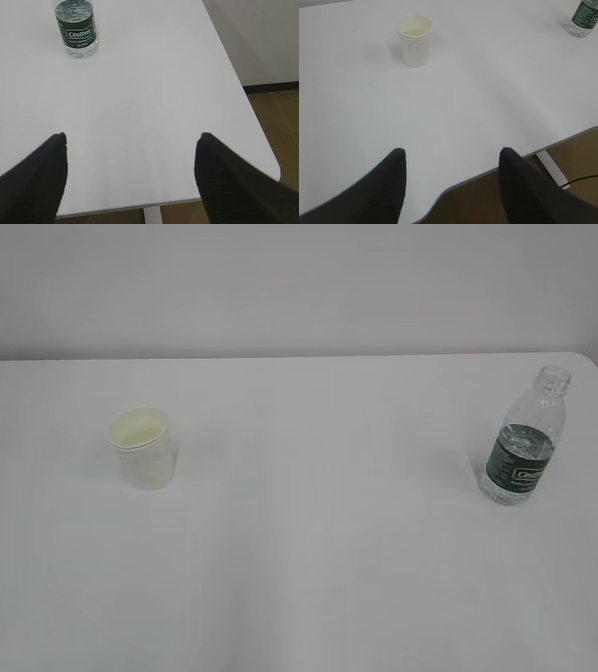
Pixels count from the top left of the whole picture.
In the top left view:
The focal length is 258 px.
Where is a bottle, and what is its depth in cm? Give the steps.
Location: (74, 16)
Endpoints: (56, 17), (93, 9)
Span in the image = √((93 − 56)² + (17 − 9)²) = 38 px
Physical span ≈ 5.5 cm
Distance from the camera = focal length × physical span / span in the image = 258 × 5.5 / 38 = 37.3 cm
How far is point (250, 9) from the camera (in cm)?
83.2
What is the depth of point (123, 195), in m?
0.305
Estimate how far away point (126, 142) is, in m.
0.347
